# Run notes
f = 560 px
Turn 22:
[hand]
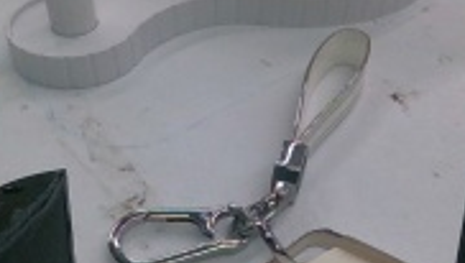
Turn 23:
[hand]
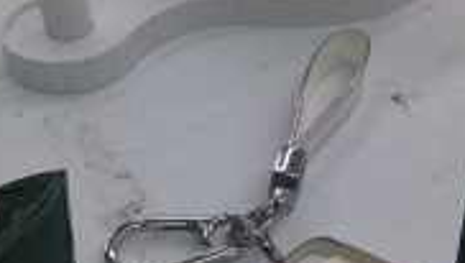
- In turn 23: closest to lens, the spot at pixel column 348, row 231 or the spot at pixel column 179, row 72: the spot at pixel column 348, row 231
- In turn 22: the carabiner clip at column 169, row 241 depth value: 0.18m
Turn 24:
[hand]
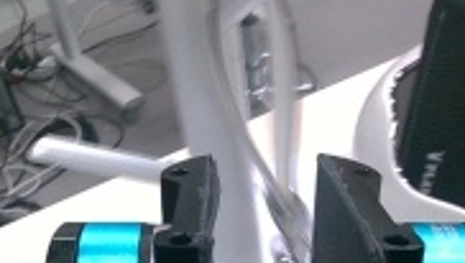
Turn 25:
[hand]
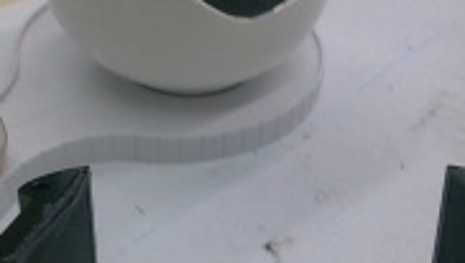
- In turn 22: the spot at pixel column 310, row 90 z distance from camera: 0.23m
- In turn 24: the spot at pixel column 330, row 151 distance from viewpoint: 0.41m
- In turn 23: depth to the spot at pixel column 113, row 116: 0.22m
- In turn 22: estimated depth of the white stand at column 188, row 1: 0.26m
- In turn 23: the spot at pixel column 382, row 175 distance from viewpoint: 0.20m
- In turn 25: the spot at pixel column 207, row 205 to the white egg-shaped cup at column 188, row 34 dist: 0.07m
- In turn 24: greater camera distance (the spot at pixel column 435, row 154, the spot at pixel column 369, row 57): the spot at pixel column 369, row 57
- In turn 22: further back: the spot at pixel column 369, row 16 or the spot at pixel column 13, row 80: the spot at pixel column 369, row 16
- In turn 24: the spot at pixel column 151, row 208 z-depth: 0.37m
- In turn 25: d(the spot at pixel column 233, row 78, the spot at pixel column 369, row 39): 0.14m
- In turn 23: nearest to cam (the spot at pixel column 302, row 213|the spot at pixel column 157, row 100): the spot at pixel column 302, row 213
